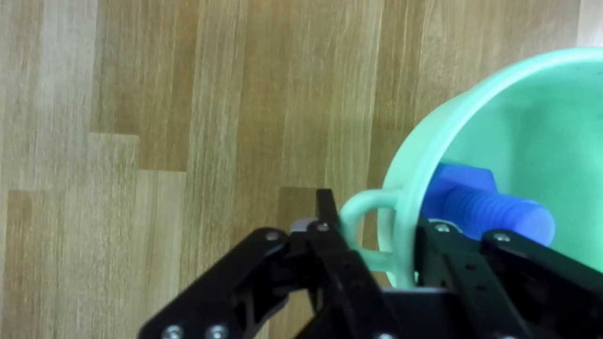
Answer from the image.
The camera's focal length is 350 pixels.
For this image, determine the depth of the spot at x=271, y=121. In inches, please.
Somewhere near 8.3 in.
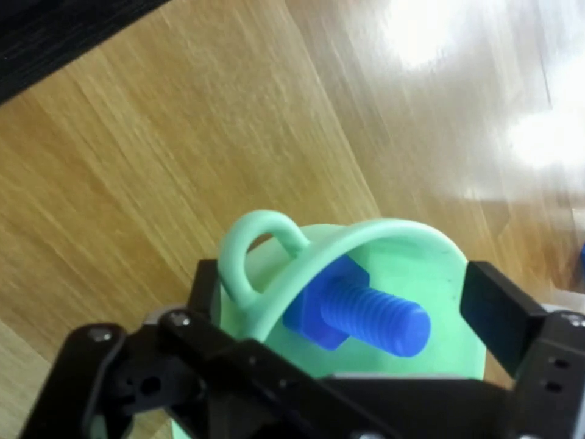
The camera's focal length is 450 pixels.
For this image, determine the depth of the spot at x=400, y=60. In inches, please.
Somewhere near 9.7 in.
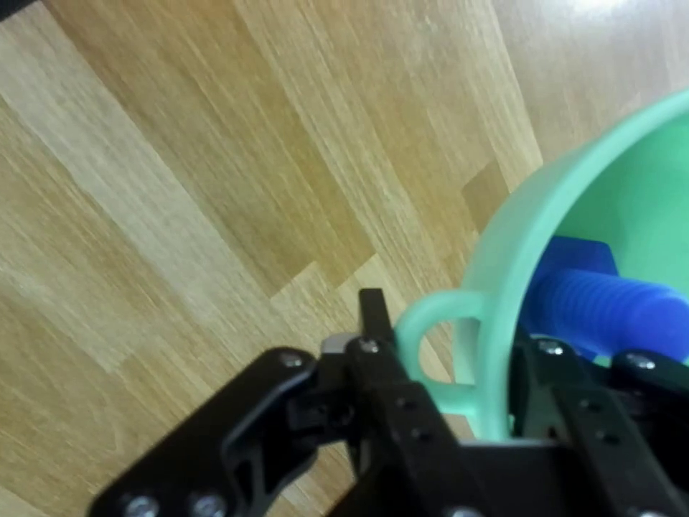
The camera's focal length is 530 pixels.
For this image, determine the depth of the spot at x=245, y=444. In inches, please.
Somewhere near 3.7 in.
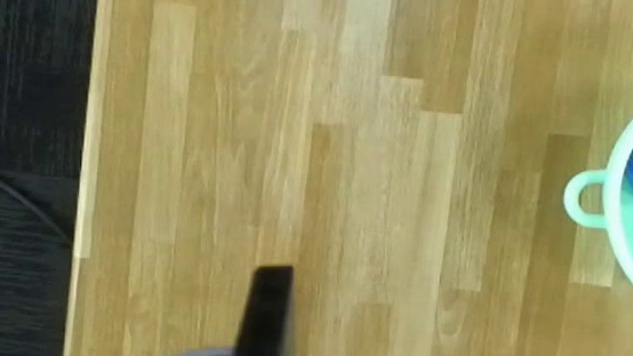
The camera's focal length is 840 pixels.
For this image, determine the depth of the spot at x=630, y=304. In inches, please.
Somewhere near 21.0 in.
